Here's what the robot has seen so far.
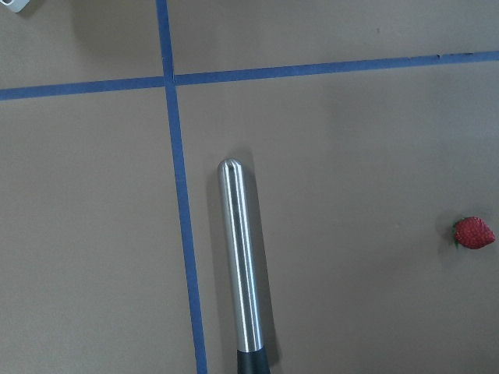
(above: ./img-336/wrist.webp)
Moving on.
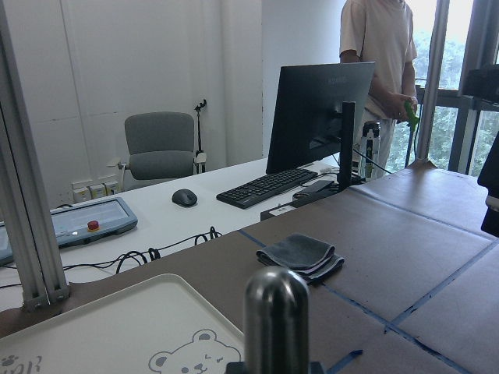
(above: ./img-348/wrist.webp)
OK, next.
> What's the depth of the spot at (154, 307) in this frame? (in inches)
23.3
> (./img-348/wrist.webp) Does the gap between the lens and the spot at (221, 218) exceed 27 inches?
Yes
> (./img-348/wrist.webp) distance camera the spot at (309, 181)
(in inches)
55.0
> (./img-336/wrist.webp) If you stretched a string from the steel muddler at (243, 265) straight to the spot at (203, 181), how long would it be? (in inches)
3.4
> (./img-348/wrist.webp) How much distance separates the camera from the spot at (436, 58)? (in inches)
45.6
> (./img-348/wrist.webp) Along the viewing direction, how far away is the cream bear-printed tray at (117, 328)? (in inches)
21.6
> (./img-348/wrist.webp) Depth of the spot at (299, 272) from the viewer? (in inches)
25.9
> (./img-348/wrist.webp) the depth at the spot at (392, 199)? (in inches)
39.4
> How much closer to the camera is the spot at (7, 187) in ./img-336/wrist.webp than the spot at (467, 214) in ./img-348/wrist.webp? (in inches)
22.7
